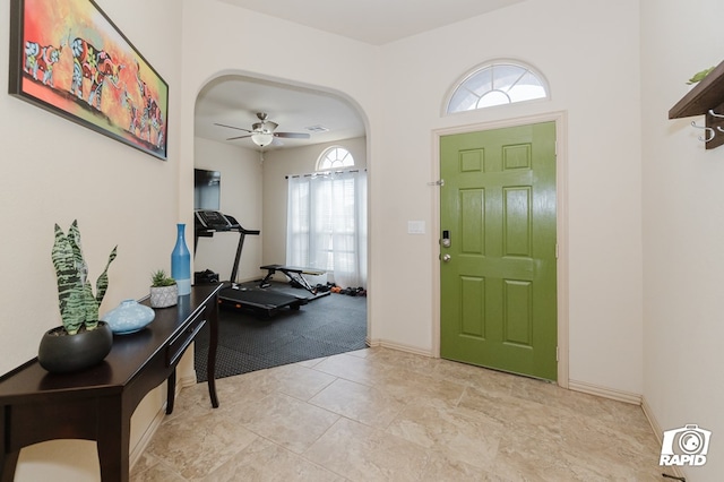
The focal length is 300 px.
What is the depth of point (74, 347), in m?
0.859
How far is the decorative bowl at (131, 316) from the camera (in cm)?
118.5
